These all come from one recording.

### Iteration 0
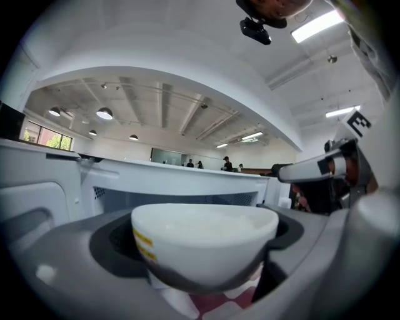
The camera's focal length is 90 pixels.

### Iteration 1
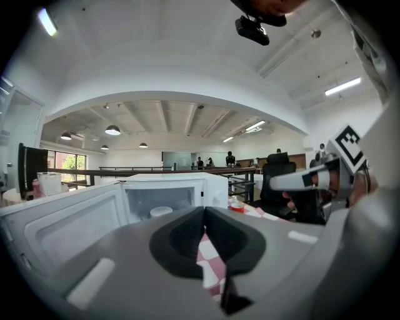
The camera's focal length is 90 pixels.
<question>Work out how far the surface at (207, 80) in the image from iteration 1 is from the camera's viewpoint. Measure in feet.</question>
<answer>Around 4 ft.</answer>
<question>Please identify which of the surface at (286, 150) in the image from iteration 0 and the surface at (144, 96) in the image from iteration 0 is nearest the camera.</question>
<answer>The surface at (144, 96) in the image from iteration 0.</answer>
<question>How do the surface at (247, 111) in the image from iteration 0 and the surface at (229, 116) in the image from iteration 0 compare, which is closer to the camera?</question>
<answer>The surface at (247, 111) in the image from iteration 0.</answer>
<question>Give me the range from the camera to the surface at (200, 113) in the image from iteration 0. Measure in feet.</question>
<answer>Around 14 ft.</answer>
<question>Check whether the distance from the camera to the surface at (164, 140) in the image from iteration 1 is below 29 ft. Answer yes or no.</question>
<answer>Yes.</answer>
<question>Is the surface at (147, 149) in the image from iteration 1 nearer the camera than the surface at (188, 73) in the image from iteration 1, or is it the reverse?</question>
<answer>The surface at (188, 73) in the image from iteration 1.</answer>
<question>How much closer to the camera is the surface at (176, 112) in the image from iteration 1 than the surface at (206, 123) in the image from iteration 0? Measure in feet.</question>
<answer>2 ft.</answer>
